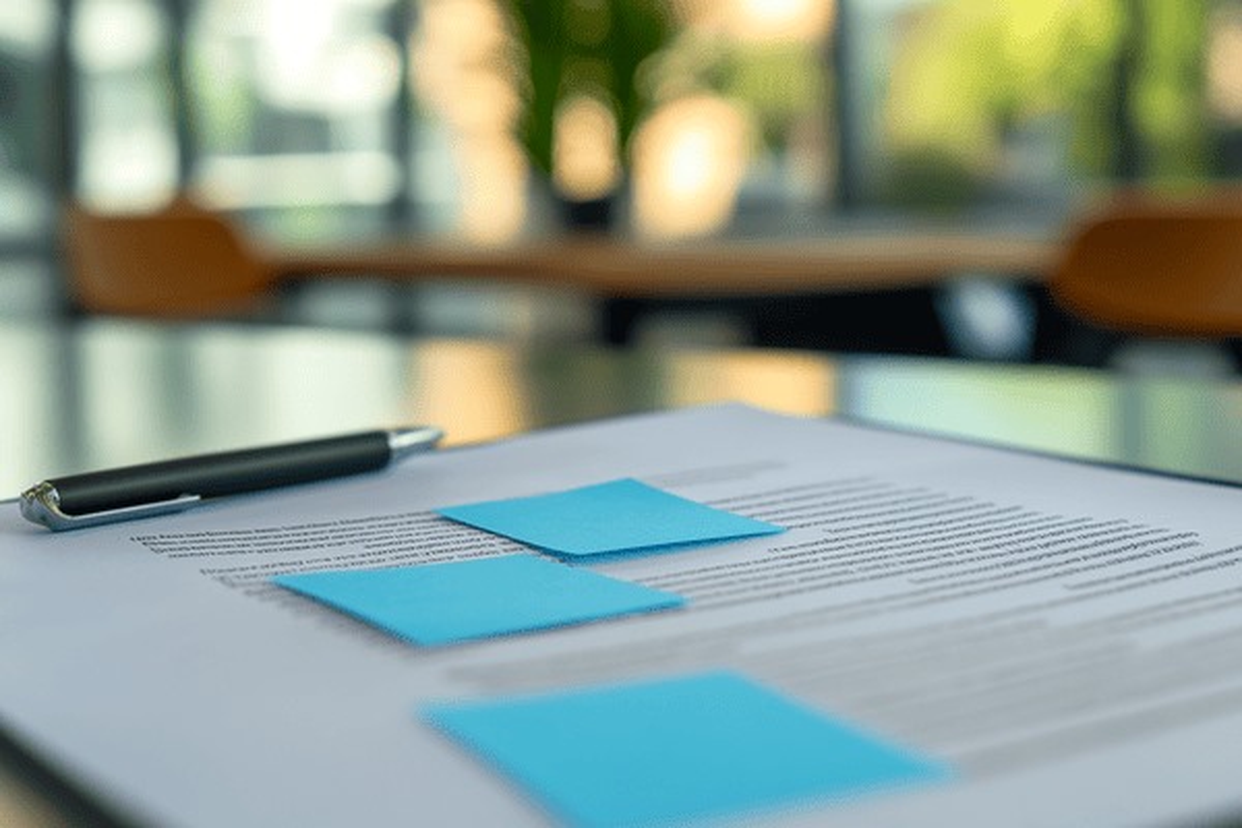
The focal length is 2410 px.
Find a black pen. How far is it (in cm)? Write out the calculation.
Pixel: (214, 477)
Endpoints: (23, 510), (441, 435)
Span in pixels = sqrt((441 - 23)**2 + (510 - 435)**2) = 425 px
True span ~ 12.2 cm
Depth = focal length * true span / span in pixels = 2410 * 12.2 / 425 = 69.2 cm
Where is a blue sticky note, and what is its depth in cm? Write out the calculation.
Pixel: (477, 597)
Endpoints: (274, 580), (684, 601)
Span in pixels = sqrt((684 - 274)**2 + (601 - 580)**2) = 411 px
True span ~ 10.0 cm
Depth = focal length * true span / span in pixels = 2410 * 10.0 / 411 = 58.6 cm
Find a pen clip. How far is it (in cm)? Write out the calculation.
Pixel: (61, 522)
Endpoints: (21, 510), (201, 501)
Span in pixels = sqrt((201 - 21)**2 + (510 - 501)**2) = 180 px
True span ~ 4.9 cm
Depth = focal length * true span / span in pixels = 2410 * 4.9 / 180 = 65.6 cm
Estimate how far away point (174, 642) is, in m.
0.562
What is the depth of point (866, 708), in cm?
51.0
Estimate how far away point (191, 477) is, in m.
0.692
